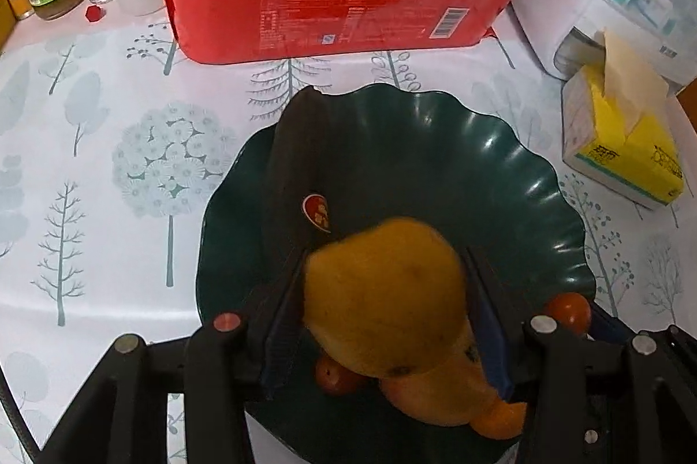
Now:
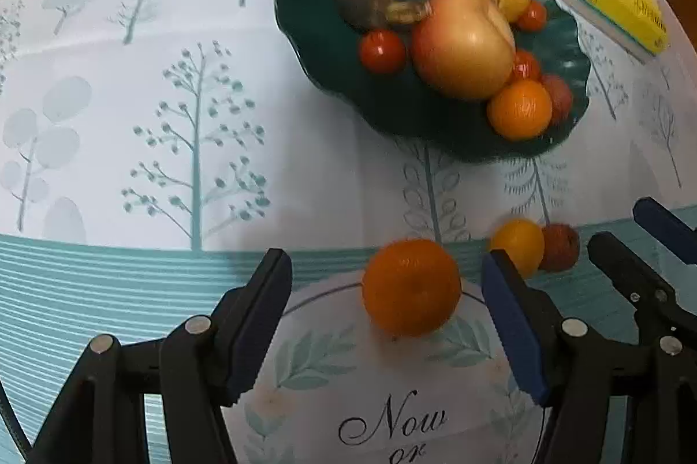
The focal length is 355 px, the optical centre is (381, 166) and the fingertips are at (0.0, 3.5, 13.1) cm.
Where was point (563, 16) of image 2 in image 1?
[570, 220]
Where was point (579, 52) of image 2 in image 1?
[585, 266]
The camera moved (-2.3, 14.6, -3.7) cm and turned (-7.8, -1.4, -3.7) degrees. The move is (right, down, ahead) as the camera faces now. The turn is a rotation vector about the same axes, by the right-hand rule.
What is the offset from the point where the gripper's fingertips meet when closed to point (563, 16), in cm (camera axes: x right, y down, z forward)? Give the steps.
Same point in image 1: (570, 220)
Lens distortion: too large to triangulate
Depth ≈ 26.2 cm
Right of the camera ≈ 16.0 cm
Down from the camera ≈ -13.1 cm
Offset = (right, down, depth) - fingertips = (16.0, -13.1, 26.2) - (0.0, 3.5, 13.1) = (16.0, -16.6, 13.1) cm
If I closed now, would that point be between the fingertips? no
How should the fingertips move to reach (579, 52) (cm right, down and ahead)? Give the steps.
Same point in image 1: (585, 266)
Lens distortion: too large to triangulate
Depth ≈ 24.8 cm
Right of the camera ≈ 16.2 cm
Down from the camera ≈ -9.3 cm
Offset = (right, down, depth) - fingertips = (16.2, -9.3, 24.8) - (0.0, 3.5, 13.1) = (16.2, -12.8, 11.7) cm
If I closed now, would that point be between the fingertips? no
